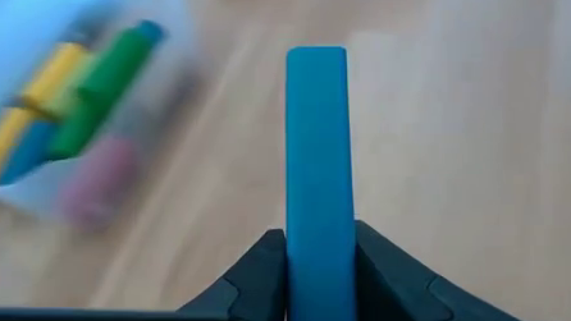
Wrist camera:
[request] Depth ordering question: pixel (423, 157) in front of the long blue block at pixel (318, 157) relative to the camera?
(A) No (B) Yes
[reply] (A)
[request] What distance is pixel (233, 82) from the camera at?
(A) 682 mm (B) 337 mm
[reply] (B)
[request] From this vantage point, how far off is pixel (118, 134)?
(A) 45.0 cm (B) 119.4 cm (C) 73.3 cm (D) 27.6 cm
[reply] (D)
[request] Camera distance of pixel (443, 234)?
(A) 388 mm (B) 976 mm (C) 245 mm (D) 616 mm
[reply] (C)
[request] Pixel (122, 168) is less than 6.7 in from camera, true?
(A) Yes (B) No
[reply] (B)
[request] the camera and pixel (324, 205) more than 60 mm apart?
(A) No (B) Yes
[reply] (B)
